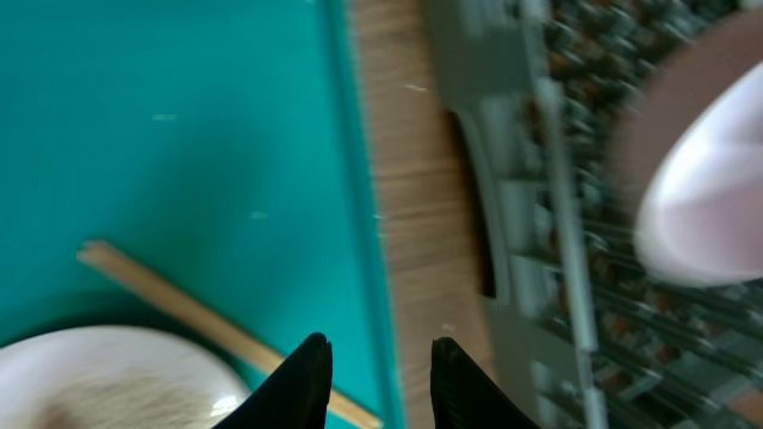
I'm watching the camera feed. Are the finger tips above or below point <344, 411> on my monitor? Above
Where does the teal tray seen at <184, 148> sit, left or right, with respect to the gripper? Left
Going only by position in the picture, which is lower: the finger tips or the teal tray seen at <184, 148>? The finger tips
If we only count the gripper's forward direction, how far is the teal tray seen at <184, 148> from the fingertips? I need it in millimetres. 155 mm
